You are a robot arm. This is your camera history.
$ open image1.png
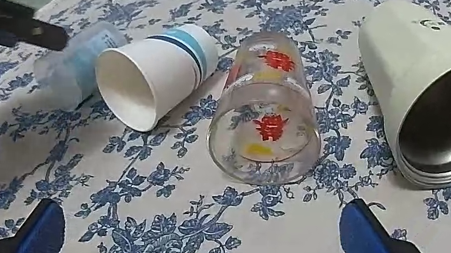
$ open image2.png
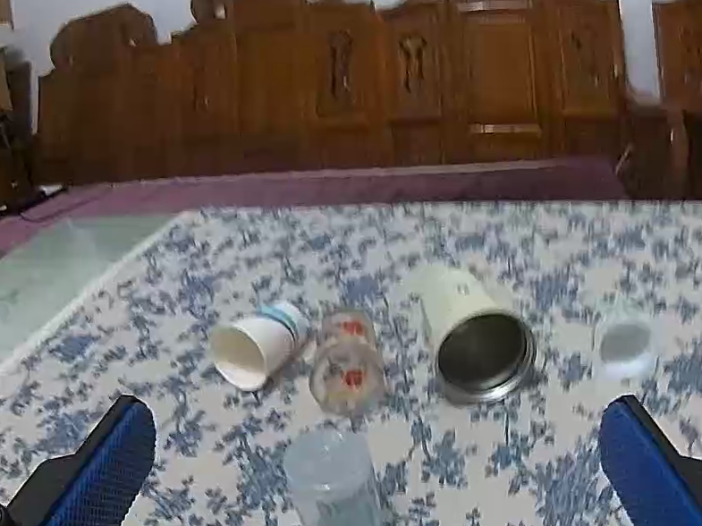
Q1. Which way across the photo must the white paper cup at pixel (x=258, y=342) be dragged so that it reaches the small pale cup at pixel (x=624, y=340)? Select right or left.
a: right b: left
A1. a

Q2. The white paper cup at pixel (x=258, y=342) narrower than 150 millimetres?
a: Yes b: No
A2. a

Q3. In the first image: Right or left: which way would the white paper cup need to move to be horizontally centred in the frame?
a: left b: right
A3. b

